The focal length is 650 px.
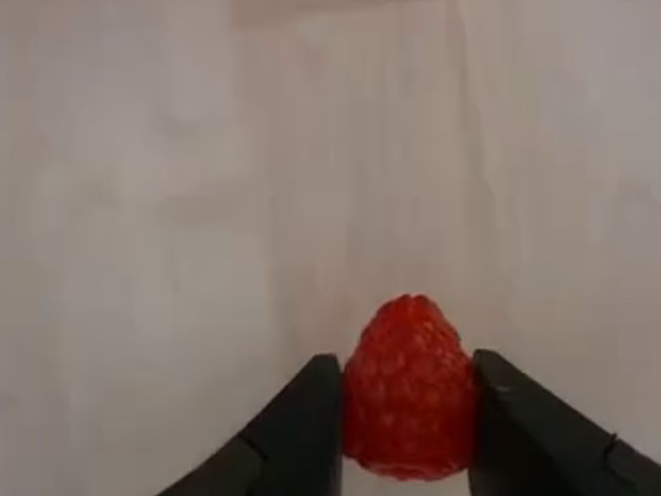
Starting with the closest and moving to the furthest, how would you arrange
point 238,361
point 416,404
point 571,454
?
point 571,454, point 416,404, point 238,361

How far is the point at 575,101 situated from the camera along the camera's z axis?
13.5cm

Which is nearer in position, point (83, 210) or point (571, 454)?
point (571, 454)

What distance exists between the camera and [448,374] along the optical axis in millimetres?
95

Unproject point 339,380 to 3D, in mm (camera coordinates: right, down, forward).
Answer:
(1, 19, 96)

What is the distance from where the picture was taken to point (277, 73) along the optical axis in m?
0.136

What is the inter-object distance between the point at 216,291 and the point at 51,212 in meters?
0.037

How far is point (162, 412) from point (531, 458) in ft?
0.267

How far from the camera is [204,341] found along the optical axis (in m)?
0.130

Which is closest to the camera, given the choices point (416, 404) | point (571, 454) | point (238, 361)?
point (571, 454)

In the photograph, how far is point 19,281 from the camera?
132mm

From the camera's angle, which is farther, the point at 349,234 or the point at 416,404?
the point at 349,234

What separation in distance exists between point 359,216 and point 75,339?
6.2 cm

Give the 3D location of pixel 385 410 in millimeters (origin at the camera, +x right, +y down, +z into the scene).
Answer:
(8, 23, 91)

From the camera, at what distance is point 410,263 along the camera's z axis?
0.132m

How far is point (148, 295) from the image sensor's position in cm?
13.1

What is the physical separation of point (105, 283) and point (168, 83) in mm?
43

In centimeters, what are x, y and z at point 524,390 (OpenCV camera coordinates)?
(2.7, 2.0, 8.9)

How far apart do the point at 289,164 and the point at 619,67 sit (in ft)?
0.235

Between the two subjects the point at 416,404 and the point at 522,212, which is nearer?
the point at 416,404

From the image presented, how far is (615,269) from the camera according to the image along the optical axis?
13.2 cm

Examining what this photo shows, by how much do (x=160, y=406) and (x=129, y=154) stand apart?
0.051 metres

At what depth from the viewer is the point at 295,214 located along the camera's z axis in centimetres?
13.3
